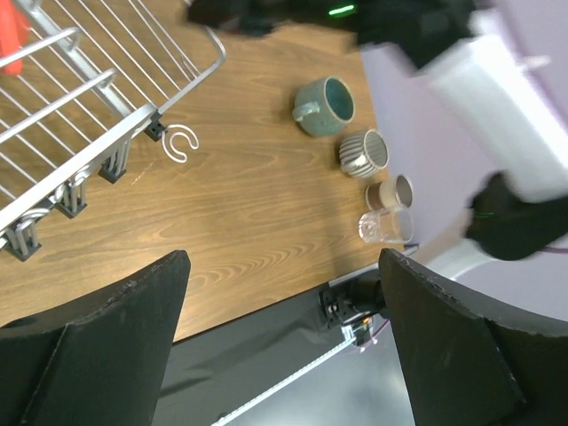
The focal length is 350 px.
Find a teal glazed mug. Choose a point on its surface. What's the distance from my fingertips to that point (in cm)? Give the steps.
Where the fingertips would meet: pixel (282, 256), depth: about 14.9 cm
Teal glazed mug: pixel (324, 106), depth: about 62.4 cm
Forward = object depth - fingertip depth = 62.4 - 14.9 = 47.5 cm
Right of the fingertips: about 6.9 cm
Down from the fingertips: about -21.3 cm
Distance = sqrt(forward^2 + right^2 + down^2) = sqrt(47.5^2 + 6.9^2 + (-21.3)^2) = 52.5 cm
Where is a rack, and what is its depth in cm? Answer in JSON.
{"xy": [48, 141], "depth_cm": 37.4}
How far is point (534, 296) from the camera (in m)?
0.760
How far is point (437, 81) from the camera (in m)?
0.306
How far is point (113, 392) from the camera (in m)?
0.085
